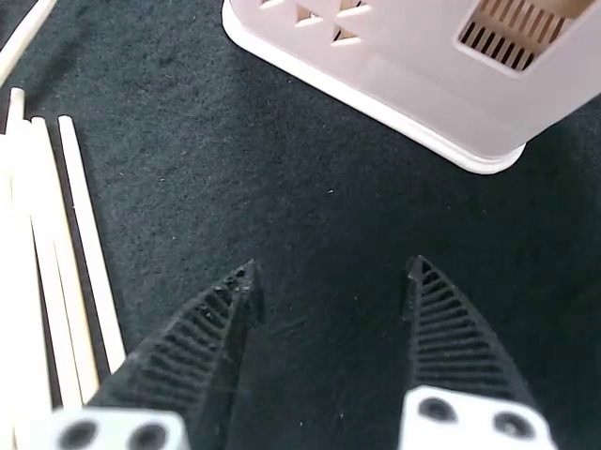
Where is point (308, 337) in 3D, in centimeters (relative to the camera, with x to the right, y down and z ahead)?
(0.0, 4.3, 16.3)

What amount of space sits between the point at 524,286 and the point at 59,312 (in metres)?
0.182

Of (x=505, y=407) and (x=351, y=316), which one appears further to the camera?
(x=351, y=316)

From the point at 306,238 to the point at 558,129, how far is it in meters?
0.126

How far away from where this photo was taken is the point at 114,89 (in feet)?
0.595

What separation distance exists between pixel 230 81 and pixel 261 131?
0.090 ft

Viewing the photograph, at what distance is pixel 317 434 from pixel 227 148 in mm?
118

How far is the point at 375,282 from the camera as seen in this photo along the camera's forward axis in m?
0.170

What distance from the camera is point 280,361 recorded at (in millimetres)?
160

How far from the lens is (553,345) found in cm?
16.9

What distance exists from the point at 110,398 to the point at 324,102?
0.475 ft

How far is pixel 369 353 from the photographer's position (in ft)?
0.535

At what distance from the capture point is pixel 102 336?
0.157 metres

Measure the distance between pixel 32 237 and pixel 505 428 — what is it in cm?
16.9

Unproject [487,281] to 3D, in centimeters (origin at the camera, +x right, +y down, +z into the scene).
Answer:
(7.3, 2.3, 17.4)

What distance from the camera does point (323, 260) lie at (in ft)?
0.560

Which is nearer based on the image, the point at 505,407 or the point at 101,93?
the point at 505,407

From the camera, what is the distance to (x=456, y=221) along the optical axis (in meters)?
0.179

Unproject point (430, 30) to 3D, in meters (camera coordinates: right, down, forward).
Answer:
(0.039, -0.062, 0.136)

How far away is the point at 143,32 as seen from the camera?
0.188 meters
